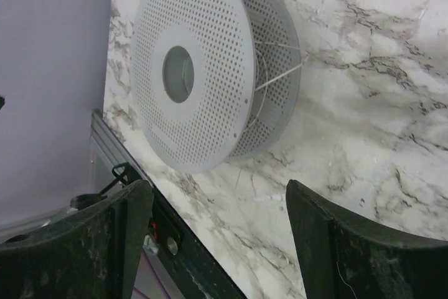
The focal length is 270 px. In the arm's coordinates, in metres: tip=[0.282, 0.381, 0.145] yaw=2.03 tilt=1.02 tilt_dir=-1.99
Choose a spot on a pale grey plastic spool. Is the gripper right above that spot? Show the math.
Pale grey plastic spool: pixel (270, 18)
Spot straight below the gripper: (327, 155)
Offset right in the image ≈ -0.057 m
Offset up in the image ≈ 0.125 m
Image right, in the arm's axes = (cos(yaw), sin(yaw)) = (cos(2.03), sin(2.03)) = (-0.443, 0.896)
Image up, in the arm's axes = (-sin(yaw), cos(yaw)) = (-0.896, -0.443)
Move = offset right * image right + offset up * image up = -0.057 * (-0.443, 0.896) + 0.125 * (-0.896, -0.443) = (-0.087, -0.106) m
Target = tip + move = (0.282, 0.381) + (-0.087, -0.106) = (0.195, 0.275) m
Length of the move = sqrt((-0.087)^2 + (-0.106)^2) = 0.137 m
Lined up (within 0.02 m)? 0.137 >= 0.02, so no
